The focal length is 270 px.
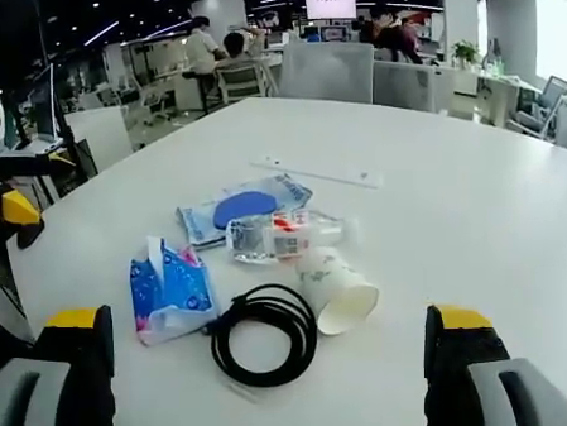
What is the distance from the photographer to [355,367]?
0.24m

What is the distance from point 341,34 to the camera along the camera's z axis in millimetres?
2876

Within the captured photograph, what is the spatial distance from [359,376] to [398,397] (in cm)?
5.1

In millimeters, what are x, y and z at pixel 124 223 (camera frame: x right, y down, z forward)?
(-321, 26, 476)

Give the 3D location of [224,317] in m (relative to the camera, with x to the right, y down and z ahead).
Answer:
(-0.066, 0.121, 0.285)

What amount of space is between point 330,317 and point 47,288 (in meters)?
0.47

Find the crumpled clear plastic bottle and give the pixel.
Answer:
(274, 235)

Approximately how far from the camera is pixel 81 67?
373.8 centimetres

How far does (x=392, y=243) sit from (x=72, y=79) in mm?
6081

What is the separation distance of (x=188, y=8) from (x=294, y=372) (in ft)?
21.30

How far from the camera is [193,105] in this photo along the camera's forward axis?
415.0cm

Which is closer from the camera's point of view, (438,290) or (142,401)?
(142,401)

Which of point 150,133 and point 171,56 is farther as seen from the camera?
point 171,56

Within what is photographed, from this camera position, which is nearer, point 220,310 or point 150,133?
point 220,310

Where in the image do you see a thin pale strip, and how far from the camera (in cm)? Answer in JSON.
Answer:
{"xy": [318, 172], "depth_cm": 56.9}

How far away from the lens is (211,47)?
3.13 metres

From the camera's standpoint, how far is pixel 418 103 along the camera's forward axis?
1.30 metres

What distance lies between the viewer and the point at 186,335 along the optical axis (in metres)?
0.28

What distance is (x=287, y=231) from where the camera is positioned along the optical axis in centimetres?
35.4
